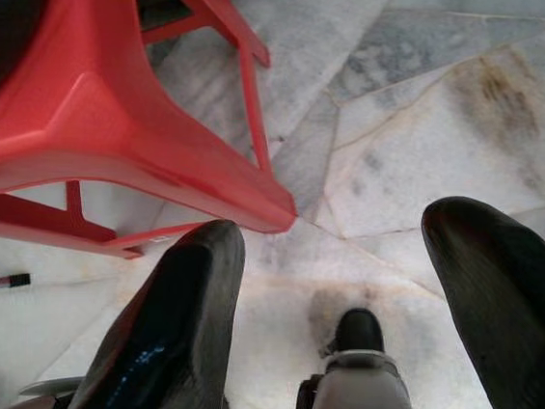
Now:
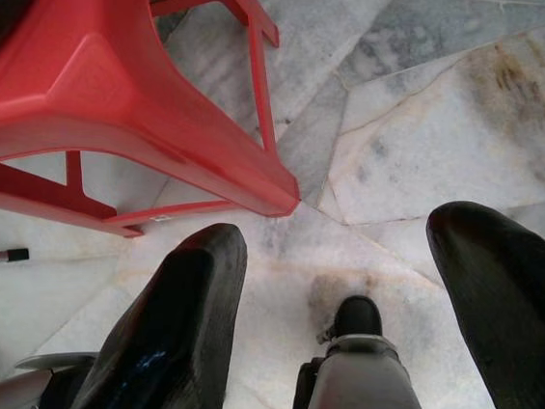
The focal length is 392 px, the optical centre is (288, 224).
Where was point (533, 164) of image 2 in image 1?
[524, 171]
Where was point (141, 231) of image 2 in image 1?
[140, 253]
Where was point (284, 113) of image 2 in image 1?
[277, 131]
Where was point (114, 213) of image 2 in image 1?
[114, 236]
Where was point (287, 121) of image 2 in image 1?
[281, 138]
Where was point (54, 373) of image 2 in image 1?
[57, 399]
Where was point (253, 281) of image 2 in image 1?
[252, 298]
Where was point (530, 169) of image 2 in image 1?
[521, 176]
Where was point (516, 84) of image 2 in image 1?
[502, 94]
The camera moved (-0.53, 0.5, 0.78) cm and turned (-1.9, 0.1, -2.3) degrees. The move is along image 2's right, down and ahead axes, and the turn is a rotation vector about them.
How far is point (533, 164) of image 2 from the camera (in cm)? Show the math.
Same point in image 1: (524, 171)
Lens distortion: small
Without the rotation = (524, 171) rotated by (1.9, -0.1, 2.3) degrees = (526, 167)
Shift in x = 526 - 533 = -7 px, too small to triangulate
Depth by eye ≈ 59.2 cm
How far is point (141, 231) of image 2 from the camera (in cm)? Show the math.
Same point in image 1: (140, 253)
Lens distortion: small
Without the rotation = (140, 253) rotated by (1.9, -0.1, 2.3) degrees = (139, 234)
Shift in y = 234 - 231 = 3 px, too small to triangulate
Depth by eye ≈ 68.0 cm
